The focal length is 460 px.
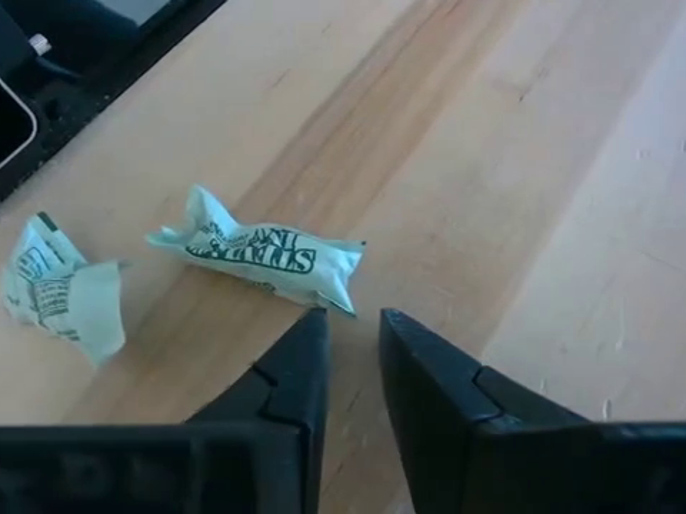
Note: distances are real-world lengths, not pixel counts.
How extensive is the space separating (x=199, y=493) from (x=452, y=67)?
0.478 feet

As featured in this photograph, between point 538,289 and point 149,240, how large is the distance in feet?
0.334

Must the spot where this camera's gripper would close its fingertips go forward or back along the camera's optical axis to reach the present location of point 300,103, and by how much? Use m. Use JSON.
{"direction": "forward", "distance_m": 0.037}

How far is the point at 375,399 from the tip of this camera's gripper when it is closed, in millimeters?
15

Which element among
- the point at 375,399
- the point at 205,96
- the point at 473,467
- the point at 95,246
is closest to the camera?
the point at 473,467

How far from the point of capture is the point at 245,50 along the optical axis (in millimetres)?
159

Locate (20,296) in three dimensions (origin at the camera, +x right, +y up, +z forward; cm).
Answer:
(-8.0, -1.0, 11.1)

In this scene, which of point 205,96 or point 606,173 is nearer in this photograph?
point 606,173

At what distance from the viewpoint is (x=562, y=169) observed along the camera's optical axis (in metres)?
0.129

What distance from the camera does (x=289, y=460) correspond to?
44 mm

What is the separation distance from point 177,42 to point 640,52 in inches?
6.04

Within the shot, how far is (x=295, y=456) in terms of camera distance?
4.9 centimetres

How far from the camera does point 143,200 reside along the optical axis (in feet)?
0.438

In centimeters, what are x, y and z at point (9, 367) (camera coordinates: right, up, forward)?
(-8.5, -2.8, 11.3)

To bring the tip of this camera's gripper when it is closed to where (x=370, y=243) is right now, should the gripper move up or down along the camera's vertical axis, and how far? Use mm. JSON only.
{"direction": "up", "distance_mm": 21}

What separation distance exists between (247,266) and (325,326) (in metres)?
0.028

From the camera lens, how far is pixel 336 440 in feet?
0.333

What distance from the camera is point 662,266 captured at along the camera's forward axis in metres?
0.115

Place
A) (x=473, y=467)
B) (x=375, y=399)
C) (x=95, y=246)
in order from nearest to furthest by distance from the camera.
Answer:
1. (x=473, y=467)
2. (x=375, y=399)
3. (x=95, y=246)

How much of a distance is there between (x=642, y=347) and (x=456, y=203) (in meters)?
0.054

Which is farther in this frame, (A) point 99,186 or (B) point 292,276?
(A) point 99,186

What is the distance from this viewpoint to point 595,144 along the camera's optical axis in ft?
0.433

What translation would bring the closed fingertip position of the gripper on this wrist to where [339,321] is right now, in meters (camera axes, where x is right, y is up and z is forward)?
(-0.006, 0.002, 0.004)

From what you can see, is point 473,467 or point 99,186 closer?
point 473,467

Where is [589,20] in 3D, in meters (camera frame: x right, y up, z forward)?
(0.080, 0.077, 0.154)

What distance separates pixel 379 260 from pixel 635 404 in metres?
0.064

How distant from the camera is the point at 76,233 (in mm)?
130
